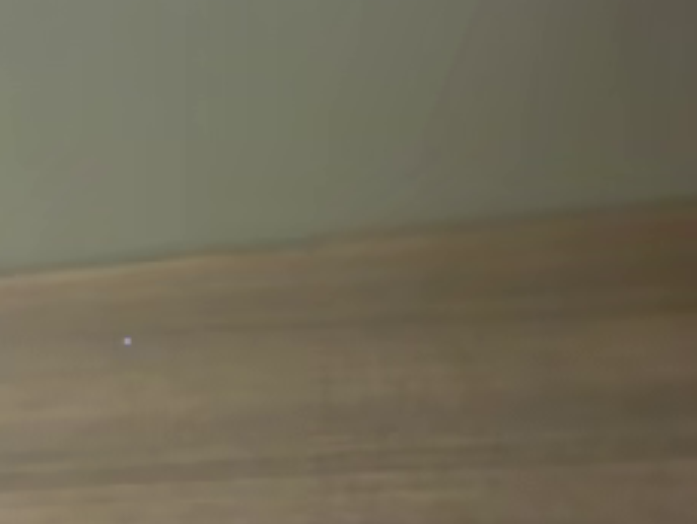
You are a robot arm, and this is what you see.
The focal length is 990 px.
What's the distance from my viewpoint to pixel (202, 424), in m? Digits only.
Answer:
0.451
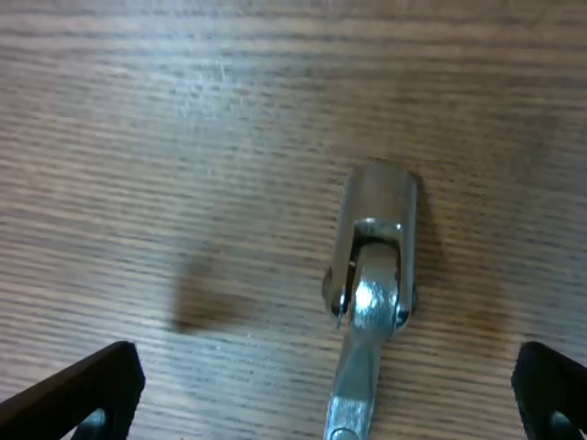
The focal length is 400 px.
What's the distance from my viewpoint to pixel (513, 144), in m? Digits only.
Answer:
0.087
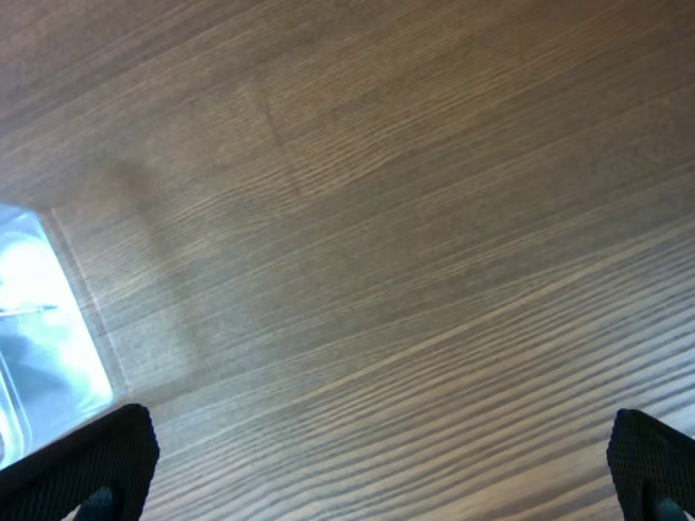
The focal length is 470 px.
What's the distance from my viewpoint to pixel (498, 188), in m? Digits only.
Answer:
0.305
